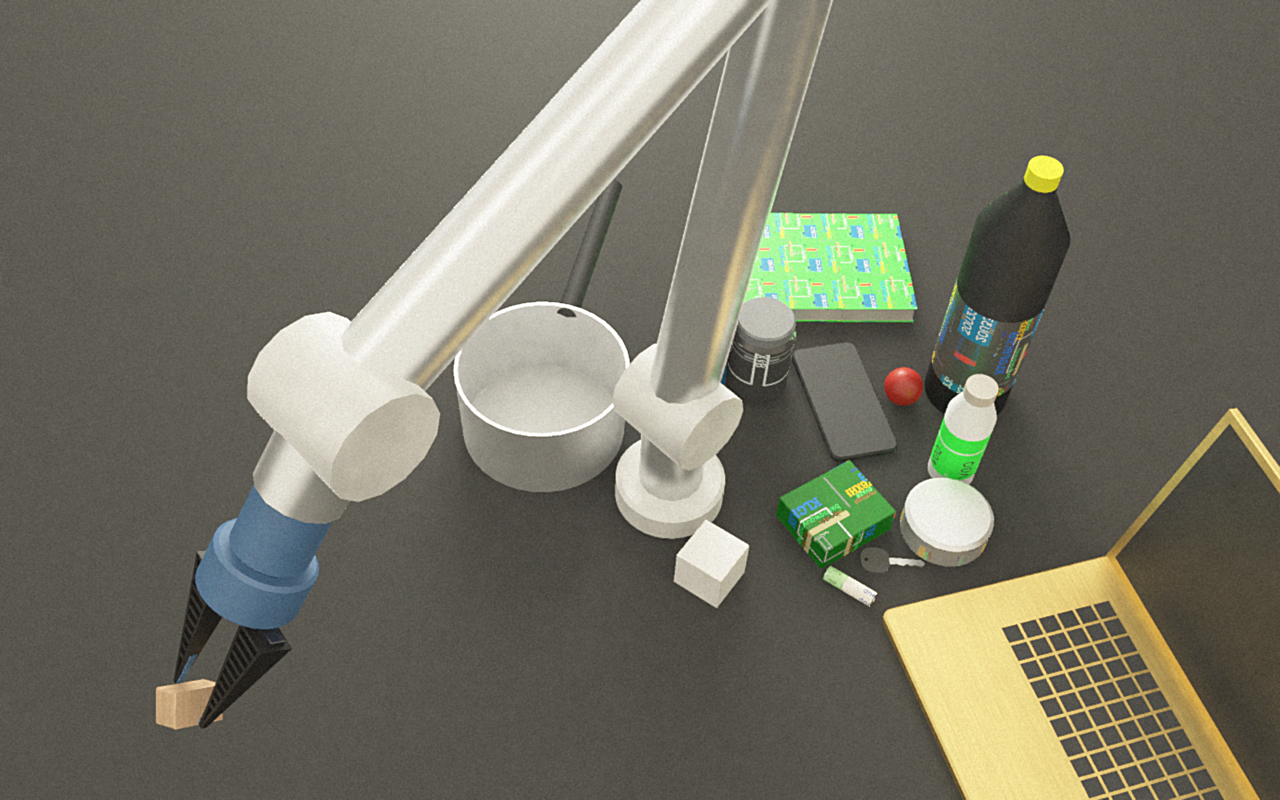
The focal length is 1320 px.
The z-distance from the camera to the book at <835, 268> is 1.49 m.
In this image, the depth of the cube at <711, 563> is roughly 1.21 m.
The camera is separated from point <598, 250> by 1.38 m.
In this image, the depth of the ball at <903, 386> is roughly 1.36 m.
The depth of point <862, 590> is 1.23 m.
